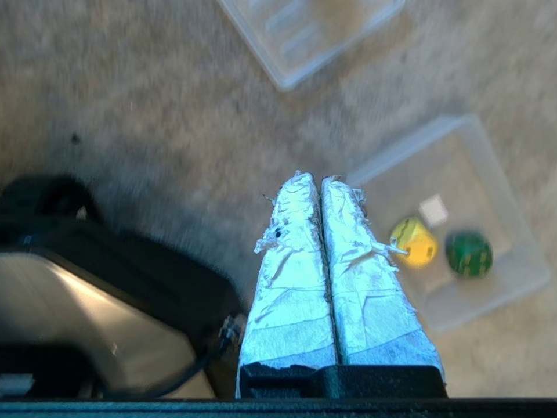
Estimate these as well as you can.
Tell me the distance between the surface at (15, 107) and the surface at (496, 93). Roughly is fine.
Roughly 63 centimeters
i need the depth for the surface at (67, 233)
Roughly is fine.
Roughly 35 centimeters
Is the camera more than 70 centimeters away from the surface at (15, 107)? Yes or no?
No
